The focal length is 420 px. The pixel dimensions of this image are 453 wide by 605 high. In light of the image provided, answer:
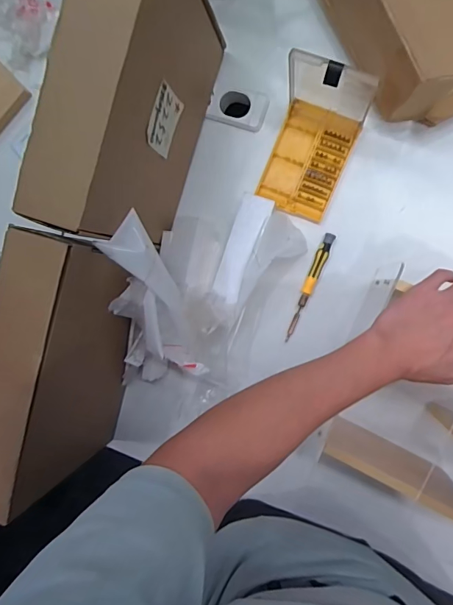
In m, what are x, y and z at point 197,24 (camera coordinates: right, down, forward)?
(-0.037, -0.350, 0.533)

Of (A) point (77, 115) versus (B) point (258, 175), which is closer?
(A) point (77, 115)

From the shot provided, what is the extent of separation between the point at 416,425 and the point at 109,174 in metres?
0.57

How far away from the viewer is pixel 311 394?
1.332 feet

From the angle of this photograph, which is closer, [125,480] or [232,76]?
[125,480]

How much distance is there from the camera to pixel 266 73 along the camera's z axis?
2.170ft

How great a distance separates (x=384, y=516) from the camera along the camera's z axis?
2.171 feet

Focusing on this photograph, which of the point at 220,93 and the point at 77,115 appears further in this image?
the point at 220,93

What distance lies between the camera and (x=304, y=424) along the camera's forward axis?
39.8 centimetres

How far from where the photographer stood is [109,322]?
59.9 centimetres

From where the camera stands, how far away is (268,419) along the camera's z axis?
377mm

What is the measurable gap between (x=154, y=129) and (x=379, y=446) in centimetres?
53.4

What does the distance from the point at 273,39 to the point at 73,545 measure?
0.70 metres

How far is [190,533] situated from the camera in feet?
0.97

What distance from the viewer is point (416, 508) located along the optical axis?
0.66m

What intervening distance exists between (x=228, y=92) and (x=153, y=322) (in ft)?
1.28

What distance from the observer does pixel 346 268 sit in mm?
660

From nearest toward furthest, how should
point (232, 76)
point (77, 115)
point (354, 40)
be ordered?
point (77, 115) < point (354, 40) < point (232, 76)

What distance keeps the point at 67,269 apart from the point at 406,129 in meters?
0.52

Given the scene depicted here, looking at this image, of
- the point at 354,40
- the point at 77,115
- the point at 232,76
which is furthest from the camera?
the point at 232,76

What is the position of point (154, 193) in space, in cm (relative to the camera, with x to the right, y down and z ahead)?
(-10.1, -15.3, 59.1)

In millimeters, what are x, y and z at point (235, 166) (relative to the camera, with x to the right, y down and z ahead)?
(15, -216, 673)

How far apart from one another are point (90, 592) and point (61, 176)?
14.45 inches
